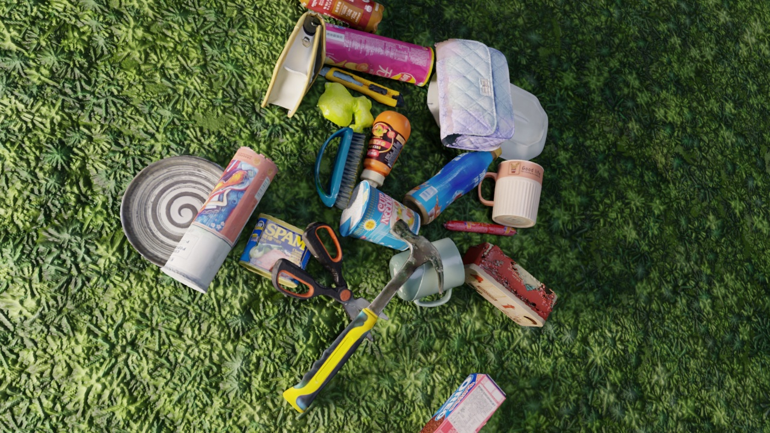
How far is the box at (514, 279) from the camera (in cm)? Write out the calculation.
Endpoints: (466, 251), (547, 317)
True size ≈ 18.3 cm
Size in pixels = √((547 − 466)² + (317 − 251)²) = 104 px
Focal length ≈ 550 px
Depth = focal length × true size / size in pixels = 550 × 18.3 / 104 = 96.8 cm
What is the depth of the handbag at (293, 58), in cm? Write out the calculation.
Endpoints: (311, 11), (263, 107)
True size ≈ 17.3 cm
Size in pixels = √((311 − 263)² + (107 − 11)²) = 107 px
Depth = focal length × true size / size in pixels = 550 × 17.3 / 107 = 88.9 cm
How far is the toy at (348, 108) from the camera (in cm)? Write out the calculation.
Endpoints: (320, 95), (373, 122)
True size ≈ 10.3 cm
Size in pixels = √((373 − 320)² + (122 − 95)²) = 59 px
Depth = focal length × true size / size in pixels = 550 × 10.3 / 59 = 96.0 cm
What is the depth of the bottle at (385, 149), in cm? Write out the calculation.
Endpoints: (397, 112), (363, 180)
True size ≈ 13.2 cm
Size in pixels = √((397 − 363)² + (180 − 112)²) = 76 px
Depth = focal length × true size / size in pixels = 550 × 13.2 / 76 = 95.5 cm
